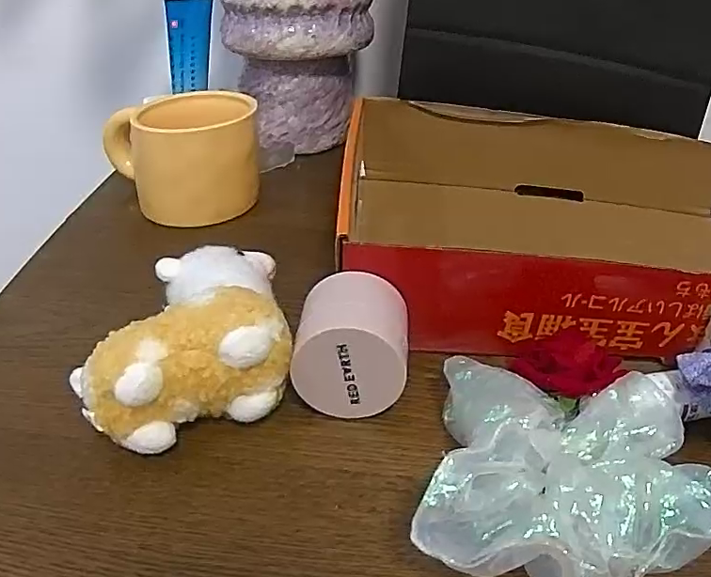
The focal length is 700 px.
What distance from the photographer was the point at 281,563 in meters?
0.269

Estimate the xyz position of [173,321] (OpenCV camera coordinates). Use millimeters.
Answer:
(-84, 13, 316)

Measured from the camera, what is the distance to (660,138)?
0.532 meters

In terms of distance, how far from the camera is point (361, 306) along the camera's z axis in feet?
1.075

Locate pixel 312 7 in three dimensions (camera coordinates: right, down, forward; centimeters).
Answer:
(-3.9, -22.6, 53.2)

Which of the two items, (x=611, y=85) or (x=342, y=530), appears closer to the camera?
(x=342, y=530)

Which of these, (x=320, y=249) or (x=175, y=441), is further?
(x=320, y=249)

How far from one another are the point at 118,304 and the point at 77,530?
0.574 ft

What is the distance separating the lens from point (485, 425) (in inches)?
10.64

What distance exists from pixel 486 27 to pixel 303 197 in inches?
7.71

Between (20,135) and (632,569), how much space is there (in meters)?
0.799

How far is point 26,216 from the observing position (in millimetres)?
832

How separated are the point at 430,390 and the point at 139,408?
0.149 meters

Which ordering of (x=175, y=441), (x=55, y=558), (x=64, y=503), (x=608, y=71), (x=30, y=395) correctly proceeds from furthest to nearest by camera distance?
1. (x=608, y=71)
2. (x=30, y=395)
3. (x=175, y=441)
4. (x=64, y=503)
5. (x=55, y=558)

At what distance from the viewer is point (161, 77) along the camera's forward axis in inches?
28.09

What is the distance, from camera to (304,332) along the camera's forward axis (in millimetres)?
325

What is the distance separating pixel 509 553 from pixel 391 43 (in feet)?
1.787

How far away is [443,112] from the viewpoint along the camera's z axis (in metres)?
0.534

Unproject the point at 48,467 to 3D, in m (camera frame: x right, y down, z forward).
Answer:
(-0.150, 0.079, 0.308)

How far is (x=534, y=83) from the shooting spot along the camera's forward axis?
0.537 meters

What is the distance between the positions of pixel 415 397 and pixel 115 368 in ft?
0.496

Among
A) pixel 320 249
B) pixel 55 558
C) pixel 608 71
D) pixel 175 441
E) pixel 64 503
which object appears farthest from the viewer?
pixel 608 71

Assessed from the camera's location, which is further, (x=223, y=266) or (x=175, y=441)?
(x=223, y=266)
